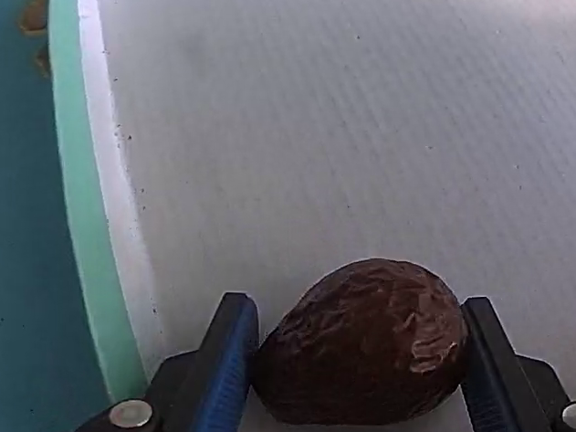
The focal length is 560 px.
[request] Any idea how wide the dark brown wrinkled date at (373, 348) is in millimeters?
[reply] 40 mm.
